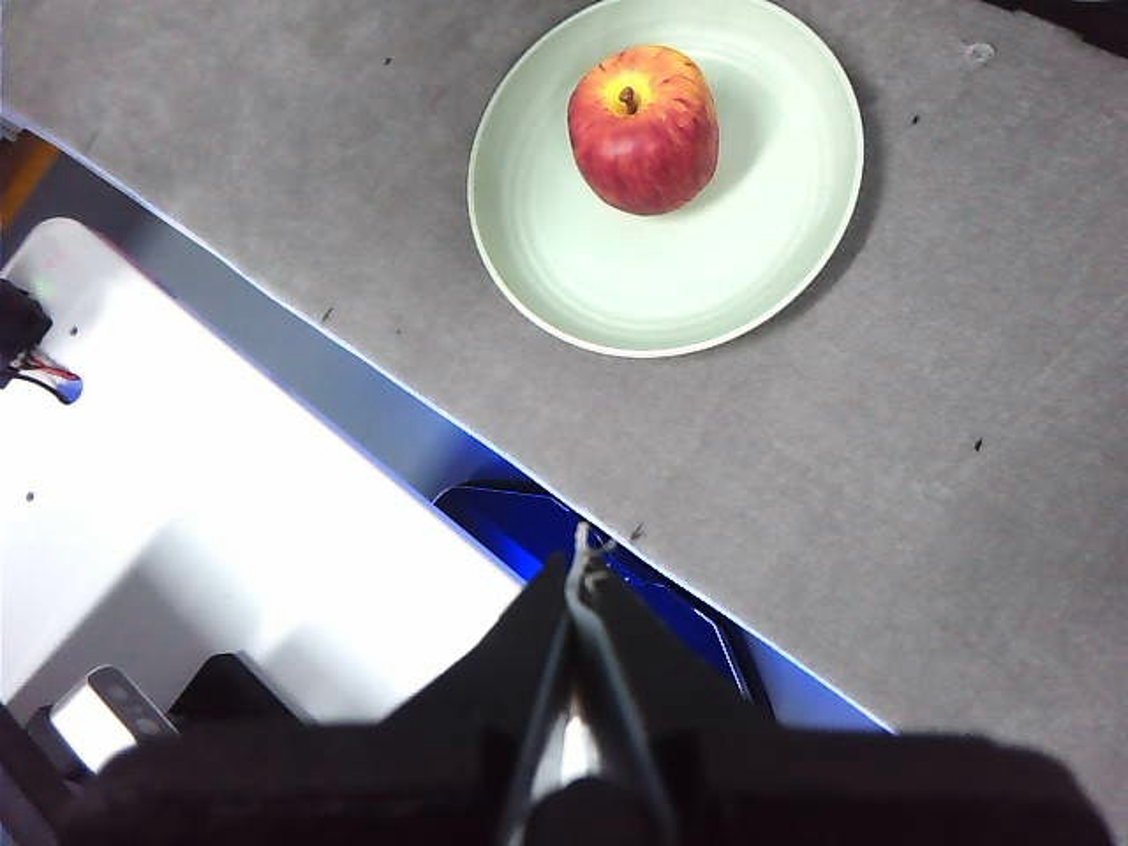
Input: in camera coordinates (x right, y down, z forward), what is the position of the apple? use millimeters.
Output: (29, -127, 351)
